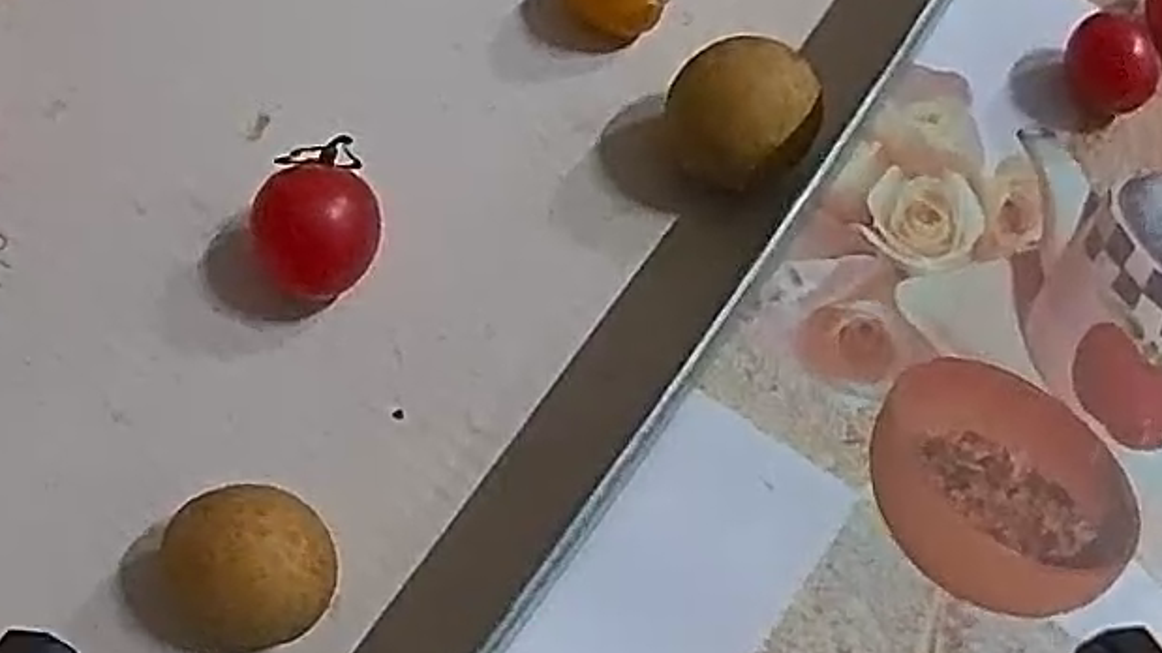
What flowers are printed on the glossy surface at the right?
Pale and pinkish roses
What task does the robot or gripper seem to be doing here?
It seems to be picking up or sorting small round produce, though nothing is being held in view.
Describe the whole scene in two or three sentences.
Small red, yellow and brownish round produce items are spread over a pale surface and a glossy printed panel beside it. A dark strip and a shiny edge run diagonally between the two areas. Dark tips, probably the gripper's, show at the bottom corners.
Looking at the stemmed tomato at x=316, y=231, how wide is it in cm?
roughly 2.4 cm
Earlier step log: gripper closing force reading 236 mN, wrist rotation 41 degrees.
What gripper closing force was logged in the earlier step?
236 mN
